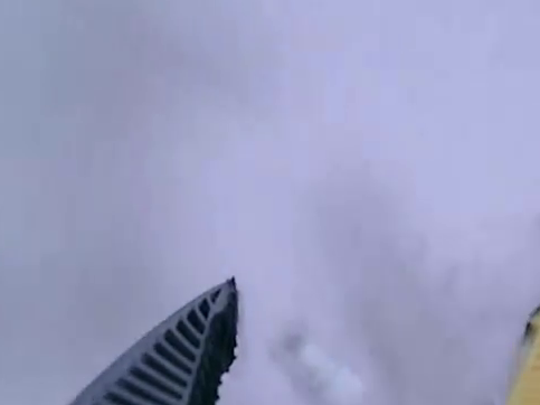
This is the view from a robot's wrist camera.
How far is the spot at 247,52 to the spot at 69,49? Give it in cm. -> 9.5 cm
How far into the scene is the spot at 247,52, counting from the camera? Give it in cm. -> 27.4 cm
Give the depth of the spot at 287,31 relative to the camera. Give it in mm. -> 275 mm
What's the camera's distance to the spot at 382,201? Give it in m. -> 0.275 m
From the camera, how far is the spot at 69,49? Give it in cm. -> 27.2 cm
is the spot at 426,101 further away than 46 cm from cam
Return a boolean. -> false
